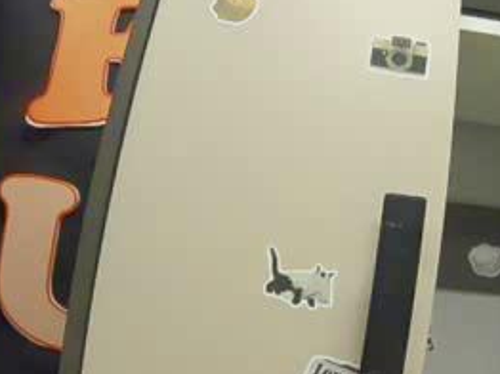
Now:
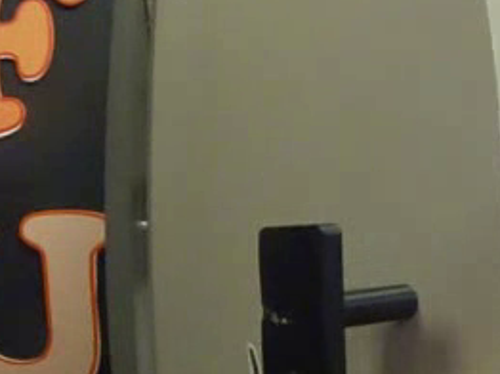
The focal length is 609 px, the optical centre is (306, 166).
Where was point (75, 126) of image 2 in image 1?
hidden
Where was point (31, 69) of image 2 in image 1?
hidden
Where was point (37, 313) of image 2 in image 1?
hidden
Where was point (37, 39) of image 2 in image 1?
hidden
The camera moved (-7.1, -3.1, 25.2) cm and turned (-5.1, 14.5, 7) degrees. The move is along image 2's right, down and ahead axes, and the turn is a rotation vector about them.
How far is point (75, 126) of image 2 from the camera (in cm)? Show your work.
Match in image 1: hidden, so can't triangulate
Estimated depth ≈ 65.2 cm
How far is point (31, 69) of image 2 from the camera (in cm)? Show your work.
Match in image 1: hidden, so can't triangulate
Estimated depth ≈ 62.9 cm
